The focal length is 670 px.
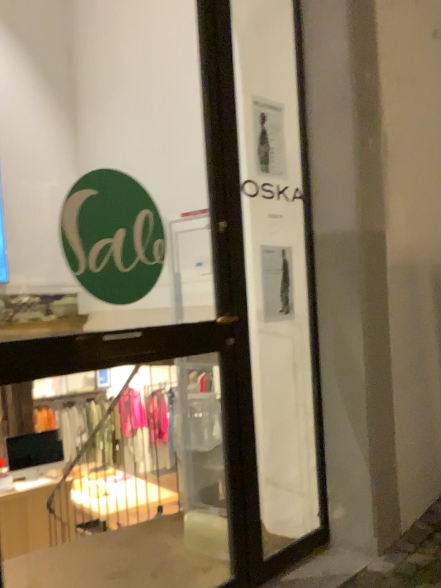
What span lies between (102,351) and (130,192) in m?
0.48

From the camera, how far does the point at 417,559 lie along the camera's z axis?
98.6 inches

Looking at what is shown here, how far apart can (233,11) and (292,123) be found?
2.01 ft

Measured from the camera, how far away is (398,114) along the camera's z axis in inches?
113

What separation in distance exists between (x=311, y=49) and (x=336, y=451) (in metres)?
1.64

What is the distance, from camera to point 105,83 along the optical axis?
4599mm

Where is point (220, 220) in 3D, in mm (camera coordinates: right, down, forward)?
(2, -269, 2467)

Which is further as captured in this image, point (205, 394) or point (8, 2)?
point (8, 2)

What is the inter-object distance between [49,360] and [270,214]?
1476 millimetres

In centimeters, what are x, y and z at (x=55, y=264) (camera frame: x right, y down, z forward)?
(-117, -21, 483)

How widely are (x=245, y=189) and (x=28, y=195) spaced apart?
219 centimetres

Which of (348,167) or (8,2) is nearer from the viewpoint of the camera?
(348,167)

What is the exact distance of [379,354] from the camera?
107 inches

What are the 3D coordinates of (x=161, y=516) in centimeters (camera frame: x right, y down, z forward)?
(-29, 110, 327)

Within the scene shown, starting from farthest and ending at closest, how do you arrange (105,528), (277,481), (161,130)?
(161,130) > (105,528) > (277,481)

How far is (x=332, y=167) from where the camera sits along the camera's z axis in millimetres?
2662

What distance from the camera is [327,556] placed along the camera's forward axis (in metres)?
2.58

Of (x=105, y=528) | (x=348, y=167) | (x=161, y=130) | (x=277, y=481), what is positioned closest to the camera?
(x=348, y=167)

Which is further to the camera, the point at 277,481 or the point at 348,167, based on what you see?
the point at 277,481

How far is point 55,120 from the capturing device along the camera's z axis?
488 centimetres

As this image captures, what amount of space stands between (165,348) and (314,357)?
33.7 inches

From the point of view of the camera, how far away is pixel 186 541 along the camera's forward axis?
9.51 ft

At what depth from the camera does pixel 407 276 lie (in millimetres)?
2914
